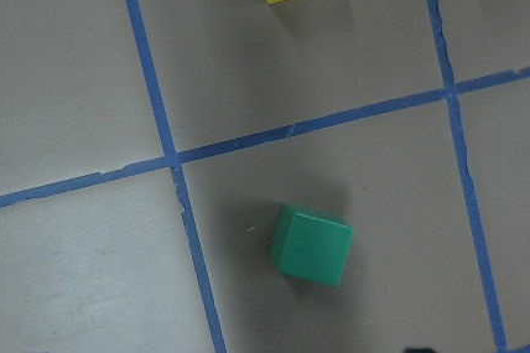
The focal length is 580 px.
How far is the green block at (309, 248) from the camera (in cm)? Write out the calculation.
True size ≈ 5.2 cm
Endpoints: (302, 278), (319, 213)
Size in pixels = √((319 - 302)² + (278 - 213)²) = 67 px
Depth = focal length · true size / size in pixels = 580 · 5.2 / 67 = 45.0 cm
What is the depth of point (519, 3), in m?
0.473
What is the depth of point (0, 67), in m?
0.483
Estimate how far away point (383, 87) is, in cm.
48.3
